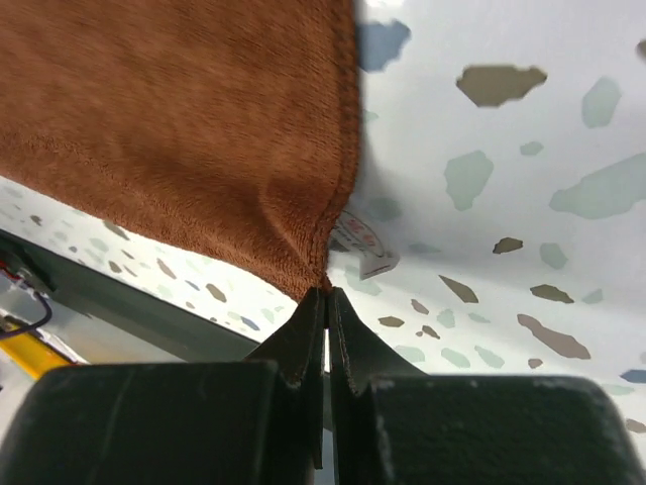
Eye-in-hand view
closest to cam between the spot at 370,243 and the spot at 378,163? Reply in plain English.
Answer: The spot at 378,163 is closer.
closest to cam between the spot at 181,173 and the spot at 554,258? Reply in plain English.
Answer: The spot at 554,258 is closer.
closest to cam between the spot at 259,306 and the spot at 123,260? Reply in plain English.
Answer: The spot at 259,306 is closer.
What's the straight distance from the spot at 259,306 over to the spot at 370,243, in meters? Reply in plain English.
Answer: Around 0.114 metres.
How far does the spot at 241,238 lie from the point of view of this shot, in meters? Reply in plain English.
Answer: 0.171 metres or so.
